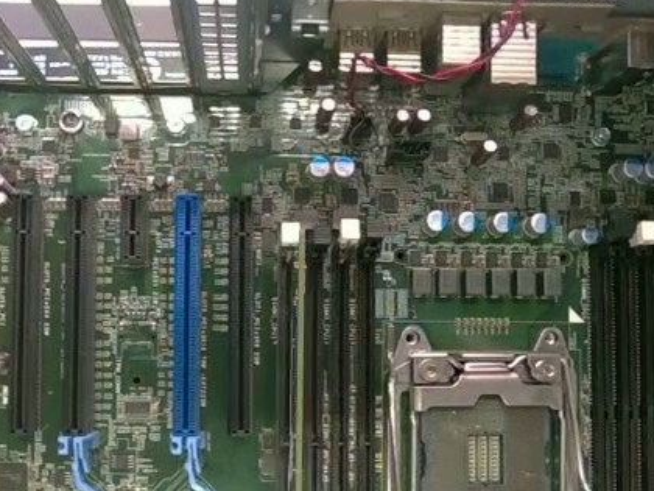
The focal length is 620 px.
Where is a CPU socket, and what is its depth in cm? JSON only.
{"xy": [488, 487], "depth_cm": 23.8}
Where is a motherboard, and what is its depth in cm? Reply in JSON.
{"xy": [377, 323], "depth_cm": 24.1}
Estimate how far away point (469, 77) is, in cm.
22.8
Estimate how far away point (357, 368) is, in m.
0.24
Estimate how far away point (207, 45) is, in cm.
20.4
